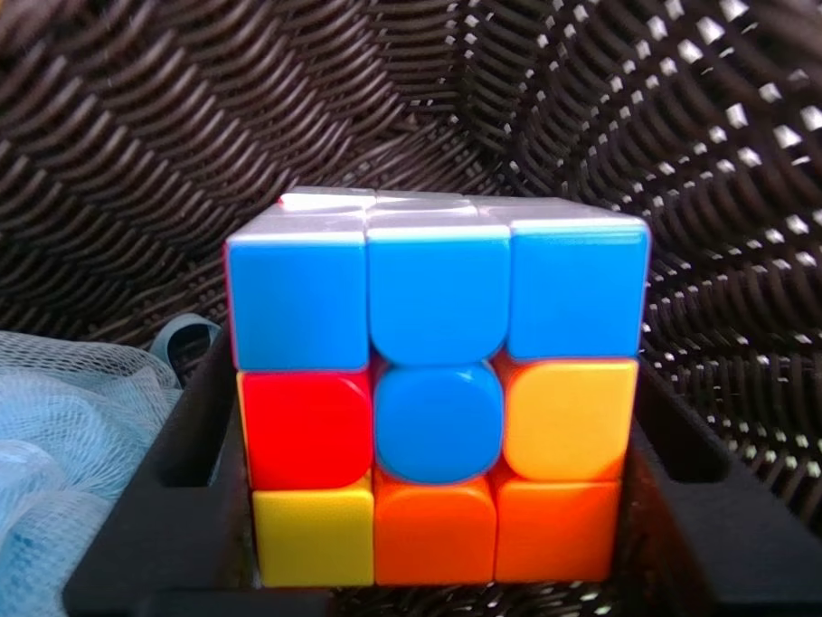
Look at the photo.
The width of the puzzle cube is 1.9 cm.
